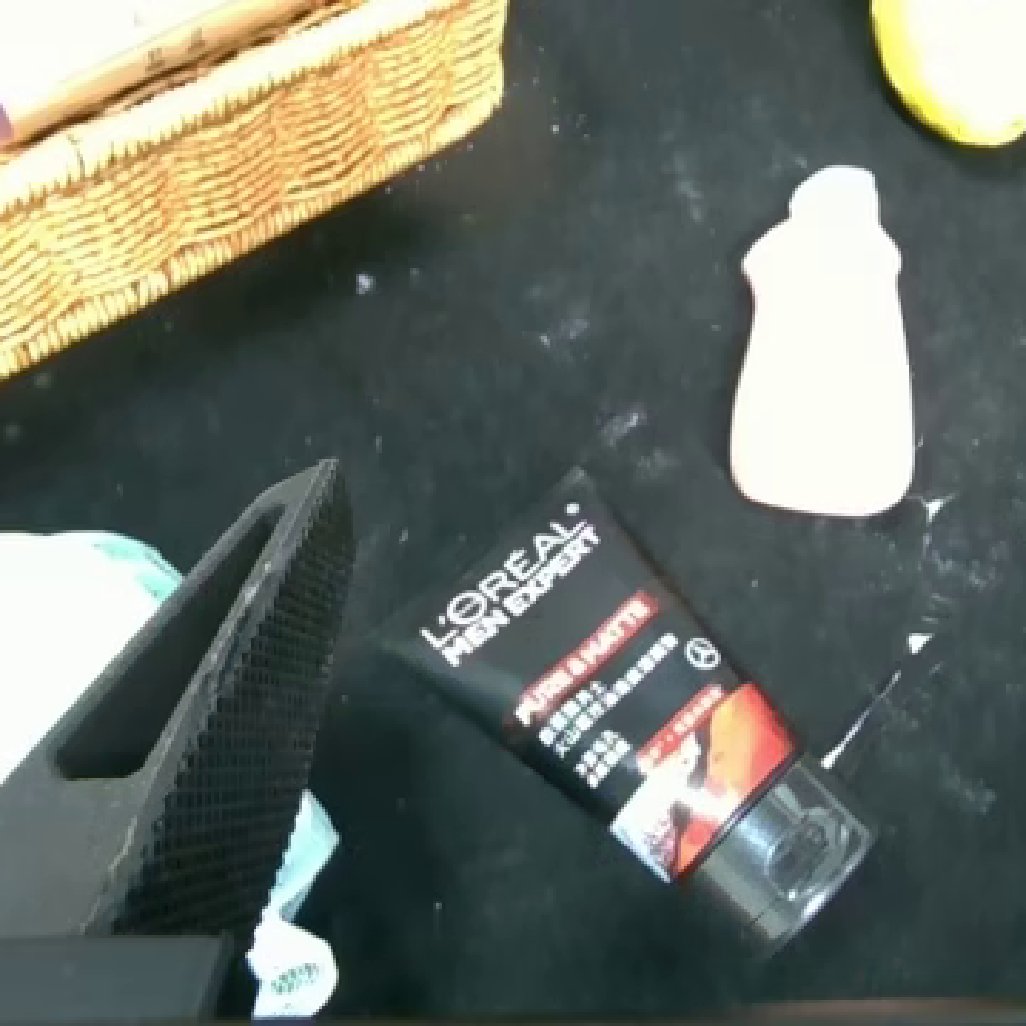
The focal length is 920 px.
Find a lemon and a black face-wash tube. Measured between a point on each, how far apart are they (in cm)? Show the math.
Lemon: pixel (973, 52), depth ≈ 31.1 cm
Black face-wash tube: pixel (557, 642), depth ≈ 23.8 cm
Difference in the image plane ≈ 23.4 cm
Depth difference = 31.1 − 23.8 = 7.3 cm
Total distance = √(difference in the image plane² + depth difference²) = √(23.4² + 7.3²) = 24.5 cm
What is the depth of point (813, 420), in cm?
26.5
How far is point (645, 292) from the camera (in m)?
0.298
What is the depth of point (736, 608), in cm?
27.3
